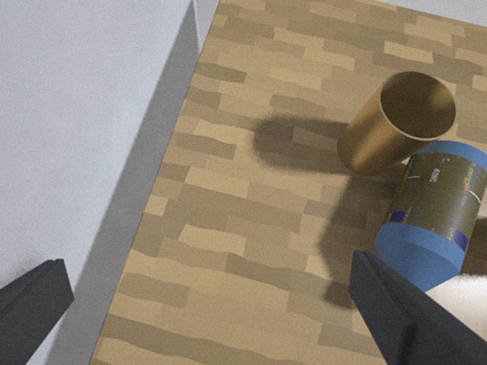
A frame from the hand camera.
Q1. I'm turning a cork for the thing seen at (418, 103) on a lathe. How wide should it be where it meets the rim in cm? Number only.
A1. 6

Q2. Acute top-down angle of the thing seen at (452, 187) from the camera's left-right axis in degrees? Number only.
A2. 60

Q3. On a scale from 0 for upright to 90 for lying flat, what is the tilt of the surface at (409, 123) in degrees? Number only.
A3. 1

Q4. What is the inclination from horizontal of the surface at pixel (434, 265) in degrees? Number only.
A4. 35

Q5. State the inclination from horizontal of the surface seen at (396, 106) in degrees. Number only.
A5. 89

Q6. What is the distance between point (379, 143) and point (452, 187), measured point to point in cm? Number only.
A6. 7

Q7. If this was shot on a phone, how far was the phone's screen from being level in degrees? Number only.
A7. 17

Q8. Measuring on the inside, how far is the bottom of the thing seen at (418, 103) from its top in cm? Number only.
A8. 9

